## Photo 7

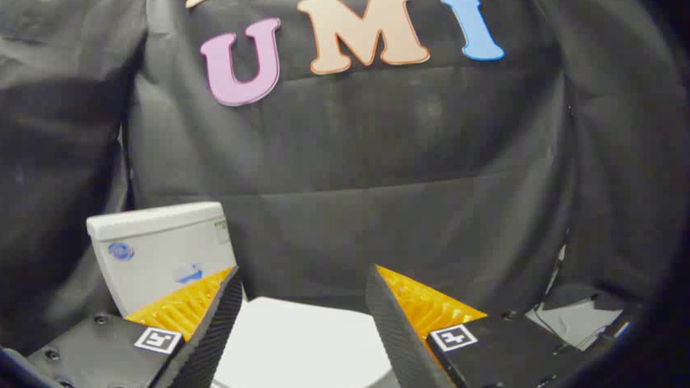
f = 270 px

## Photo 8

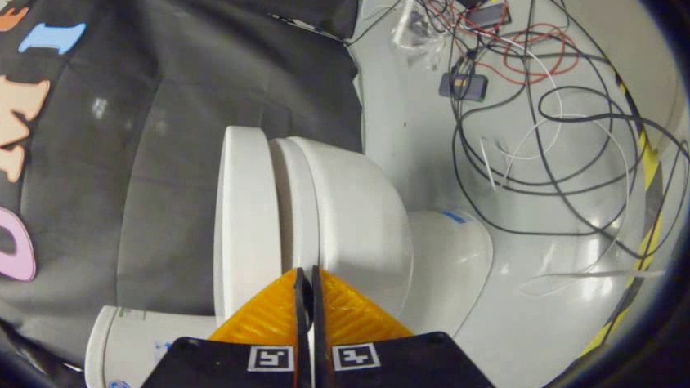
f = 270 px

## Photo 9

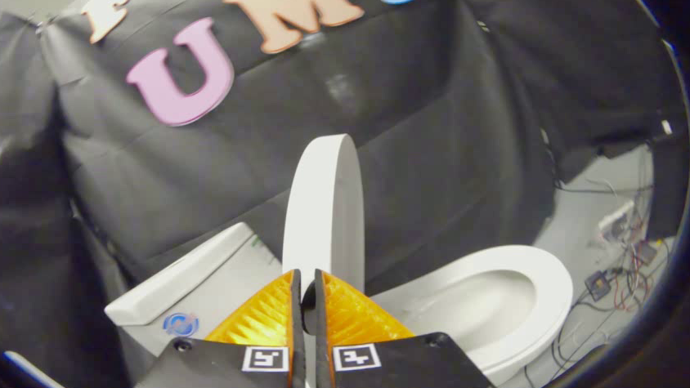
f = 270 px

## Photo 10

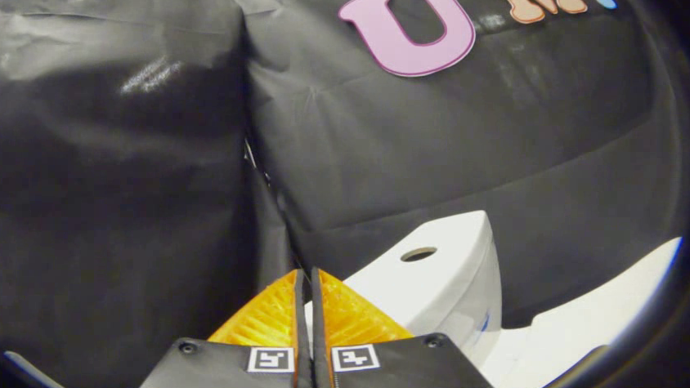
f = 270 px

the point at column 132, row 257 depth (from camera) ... 30 centimeters
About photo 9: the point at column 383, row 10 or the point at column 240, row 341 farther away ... The point at column 383, row 10
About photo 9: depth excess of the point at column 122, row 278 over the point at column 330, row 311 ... 37 centimeters
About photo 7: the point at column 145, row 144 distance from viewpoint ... 73 centimeters
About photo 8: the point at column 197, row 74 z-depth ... 61 centimeters
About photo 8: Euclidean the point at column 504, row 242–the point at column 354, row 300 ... 37 centimeters
